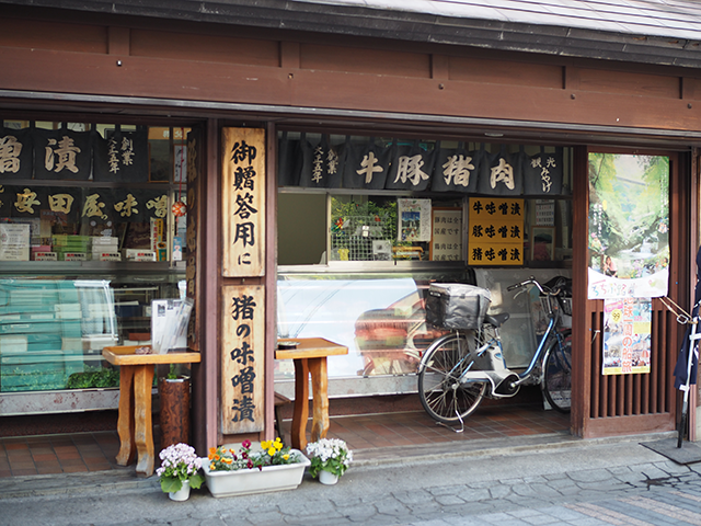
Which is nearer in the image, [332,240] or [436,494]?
[436,494]

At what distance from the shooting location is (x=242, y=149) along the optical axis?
606 centimetres

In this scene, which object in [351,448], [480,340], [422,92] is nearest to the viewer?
[422,92]

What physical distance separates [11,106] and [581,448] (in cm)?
643

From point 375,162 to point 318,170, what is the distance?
26.6 inches

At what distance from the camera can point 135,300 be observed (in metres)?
8.34

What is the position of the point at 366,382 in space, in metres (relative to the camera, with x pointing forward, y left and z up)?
(8.56, -0.20, -1.49)

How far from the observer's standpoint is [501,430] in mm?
8031

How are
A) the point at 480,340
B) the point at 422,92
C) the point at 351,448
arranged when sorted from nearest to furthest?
the point at 422,92 → the point at 351,448 → the point at 480,340

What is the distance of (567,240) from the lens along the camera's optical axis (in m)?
10.0

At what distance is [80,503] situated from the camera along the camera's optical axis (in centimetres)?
571

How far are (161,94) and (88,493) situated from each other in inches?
135

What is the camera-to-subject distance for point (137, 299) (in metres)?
8.35

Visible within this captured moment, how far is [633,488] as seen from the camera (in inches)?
259

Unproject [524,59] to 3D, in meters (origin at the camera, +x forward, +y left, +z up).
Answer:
(6.37, -1.60, 1.88)

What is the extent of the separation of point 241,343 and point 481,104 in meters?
3.01

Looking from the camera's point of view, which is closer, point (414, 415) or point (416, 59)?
point (416, 59)

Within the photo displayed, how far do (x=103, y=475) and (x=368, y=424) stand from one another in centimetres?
313

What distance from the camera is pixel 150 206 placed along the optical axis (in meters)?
8.71

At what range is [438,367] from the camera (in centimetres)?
855

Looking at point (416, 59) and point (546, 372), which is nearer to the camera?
point (416, 59)

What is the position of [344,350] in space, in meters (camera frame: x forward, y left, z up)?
(6.77, 0.06, -0.86)

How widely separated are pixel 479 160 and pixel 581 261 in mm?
1592
